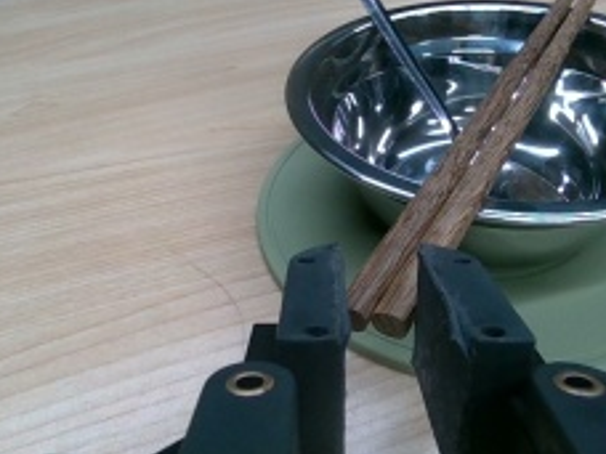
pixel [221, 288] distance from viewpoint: 19.4 centimetres
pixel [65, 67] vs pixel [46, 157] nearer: Pixel [46, 157]
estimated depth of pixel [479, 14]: 22.9 centimetres
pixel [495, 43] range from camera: 22.9 centimetres
